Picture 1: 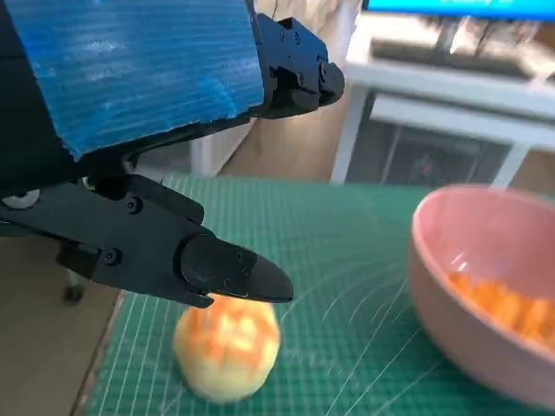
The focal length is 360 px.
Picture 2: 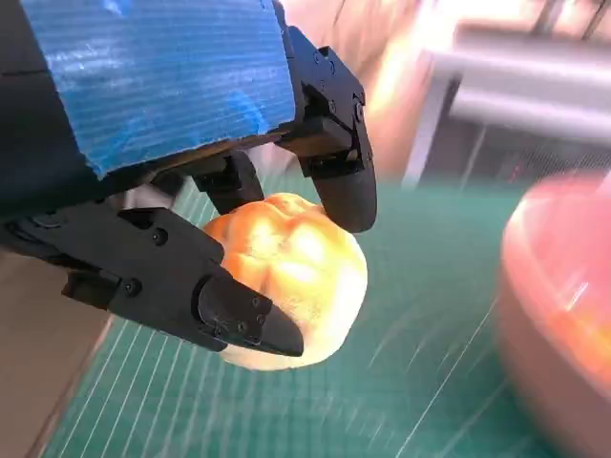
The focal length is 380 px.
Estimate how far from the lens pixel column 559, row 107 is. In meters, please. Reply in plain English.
Roughly 0.745 m from the viewpoint.
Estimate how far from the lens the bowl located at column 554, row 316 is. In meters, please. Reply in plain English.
That's 0.148 m.
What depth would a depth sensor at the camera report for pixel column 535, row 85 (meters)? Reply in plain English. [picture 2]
Pixel column 535, row 85 sits about 0.722 m away.
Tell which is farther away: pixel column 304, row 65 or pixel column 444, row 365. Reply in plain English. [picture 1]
Pixel column 444, row 365 is deeper.
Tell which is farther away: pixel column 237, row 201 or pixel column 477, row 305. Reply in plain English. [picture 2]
Pixel column 477, row 305 sits farther back.
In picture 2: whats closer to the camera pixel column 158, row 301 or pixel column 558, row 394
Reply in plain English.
Pixel column 158, row 301 is closer.
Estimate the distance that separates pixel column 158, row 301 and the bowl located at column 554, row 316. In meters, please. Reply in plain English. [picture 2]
The distance is about 0.149 m.
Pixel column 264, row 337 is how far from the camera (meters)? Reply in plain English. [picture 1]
About 0.235 m.
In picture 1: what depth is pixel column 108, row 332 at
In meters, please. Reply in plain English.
Its depth is about 0.268 m.
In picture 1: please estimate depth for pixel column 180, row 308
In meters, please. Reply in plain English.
Depth: 0.294 m.
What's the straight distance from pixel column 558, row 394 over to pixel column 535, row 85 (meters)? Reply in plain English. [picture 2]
That's roughly 0.753 m.
